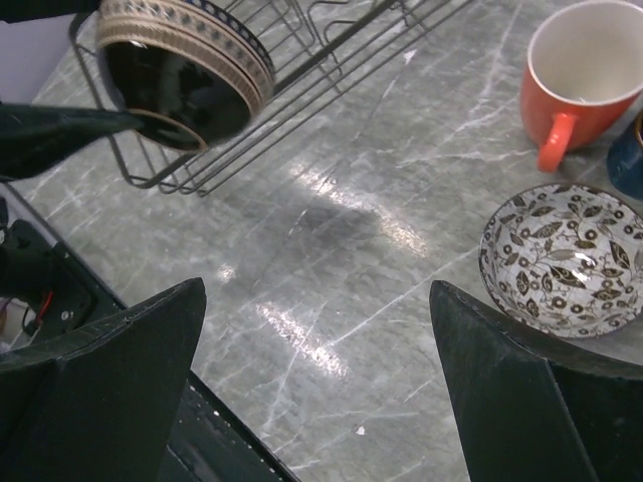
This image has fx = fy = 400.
**Question:** Tell me which of the pinkish leaf-patterned bowl at (562, 257) and the spot at pixel (591, 373) is more distant from the lens.
A: the spot at pixel (591, 373)
B: the pinkish leaf-patterned bowl at (562, 257)
**Answer:** B

**Question:** Give me the direct distance from the pinkish leaf-patterned bowl at (562, 257) to the spot at pixel (625, 282).
A: 0.11 m
B: 0.05 m
**Answer:** B

**Question:** Please tell me the depth of the spot at pixel (625, 282) as seen from the camera.
A: 0.29 m
B: 0.47 m
**Answer:** A

**Question:** how far away is the spot at pixel (433, 101) from the camera in this shot
A: 0.67 m
B: 0.41 m
C: 0.25 m
D: 0.15 m
**Answer:** B

**Question:** If I drew a straight line from the spot at pixel (407, 287) to the spot at pixel (591, 373), how long would it be?
A: 1.25 m
B: 0.31 m
C: 0.63 m
D: 0.16 m
**Answer:** B

